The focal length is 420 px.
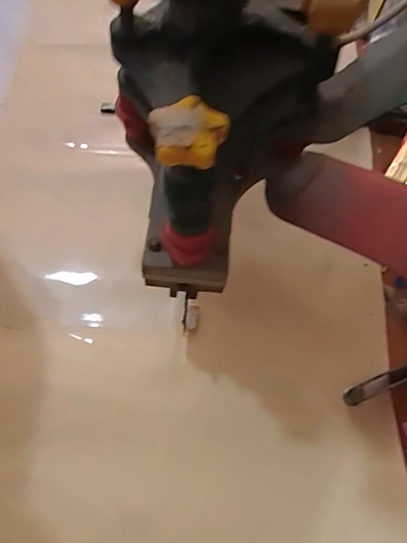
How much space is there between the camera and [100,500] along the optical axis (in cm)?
35.2

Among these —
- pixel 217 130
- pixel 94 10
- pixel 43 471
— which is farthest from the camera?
pixel 94 10

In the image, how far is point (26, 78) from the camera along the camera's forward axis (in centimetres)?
58.8

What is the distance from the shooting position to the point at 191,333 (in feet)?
1.391

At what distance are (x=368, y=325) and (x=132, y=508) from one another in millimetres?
289

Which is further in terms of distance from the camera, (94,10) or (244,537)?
(94,10)

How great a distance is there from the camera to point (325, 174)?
0.374m

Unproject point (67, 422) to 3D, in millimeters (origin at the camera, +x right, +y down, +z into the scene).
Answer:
(-124, 136, 376)

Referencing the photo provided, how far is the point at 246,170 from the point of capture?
34.2cm

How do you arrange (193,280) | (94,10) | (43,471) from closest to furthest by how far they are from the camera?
(193,280), (43,471), (94,10)

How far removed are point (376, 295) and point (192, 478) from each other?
264mm

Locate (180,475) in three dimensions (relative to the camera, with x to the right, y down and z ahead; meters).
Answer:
(-0.020, 0.178, 0.362)

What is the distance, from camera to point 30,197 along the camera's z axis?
1.651 feet

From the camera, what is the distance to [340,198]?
34.7cm

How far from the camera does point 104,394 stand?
38.8 centimetres

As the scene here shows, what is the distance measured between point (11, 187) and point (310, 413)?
16.84 inches

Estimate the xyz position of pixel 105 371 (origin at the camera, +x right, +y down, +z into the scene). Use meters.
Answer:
(-0.094, 0.096, 0.397)

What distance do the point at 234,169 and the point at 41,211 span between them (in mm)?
270

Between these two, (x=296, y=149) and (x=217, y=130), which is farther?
(x=296, y=149)

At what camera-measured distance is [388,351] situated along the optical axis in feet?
1.441

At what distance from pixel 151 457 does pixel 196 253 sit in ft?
0.654

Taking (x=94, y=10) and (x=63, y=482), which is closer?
(x=63, y=482)

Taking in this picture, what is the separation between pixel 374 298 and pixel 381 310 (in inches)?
0.61
